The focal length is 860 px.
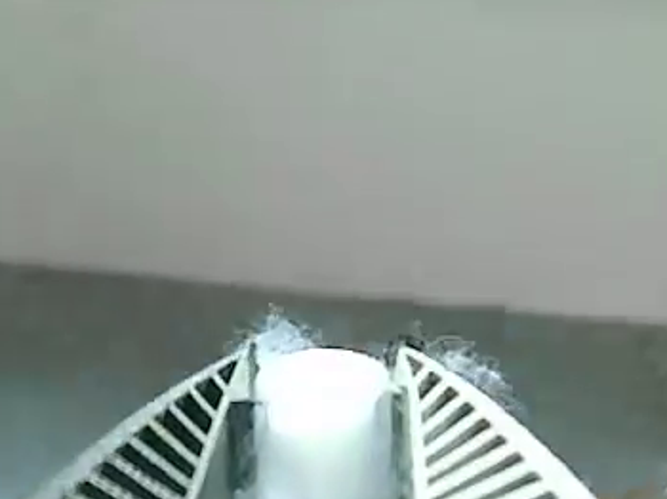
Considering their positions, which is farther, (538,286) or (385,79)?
(538,286)

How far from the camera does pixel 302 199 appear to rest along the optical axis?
0.530 metres

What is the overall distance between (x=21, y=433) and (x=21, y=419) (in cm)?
1.0

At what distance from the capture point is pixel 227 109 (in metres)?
0.500

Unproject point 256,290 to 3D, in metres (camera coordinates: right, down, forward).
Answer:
(-0.053, 0.028, 0.592)

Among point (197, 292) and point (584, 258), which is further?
point (197, 292)

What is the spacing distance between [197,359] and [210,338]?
0.020 m

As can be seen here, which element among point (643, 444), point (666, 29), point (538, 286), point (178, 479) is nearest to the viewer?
point (178, 479)

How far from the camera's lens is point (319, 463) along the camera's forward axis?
0.403 feet

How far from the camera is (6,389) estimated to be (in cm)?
52.7

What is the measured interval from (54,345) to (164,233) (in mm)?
104

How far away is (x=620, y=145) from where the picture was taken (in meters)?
0.484

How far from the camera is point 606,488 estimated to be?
46.9 centimetres

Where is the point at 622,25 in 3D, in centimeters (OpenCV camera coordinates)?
(14.5, -11.3, 44.4)

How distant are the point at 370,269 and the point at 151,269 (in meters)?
0.150

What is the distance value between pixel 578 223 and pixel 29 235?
356 mm

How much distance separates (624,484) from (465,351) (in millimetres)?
123

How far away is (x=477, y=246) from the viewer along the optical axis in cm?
53.4

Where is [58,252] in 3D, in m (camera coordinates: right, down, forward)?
(-0.189, 0.002, 0.581)

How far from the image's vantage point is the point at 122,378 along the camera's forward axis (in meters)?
0.534

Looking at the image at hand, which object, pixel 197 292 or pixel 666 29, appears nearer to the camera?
pixel 666 29

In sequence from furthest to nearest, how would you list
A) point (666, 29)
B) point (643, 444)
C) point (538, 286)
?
point (538, 286)
point (643, 444)
point (666, 29)

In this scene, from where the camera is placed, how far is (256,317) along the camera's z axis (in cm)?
57.5
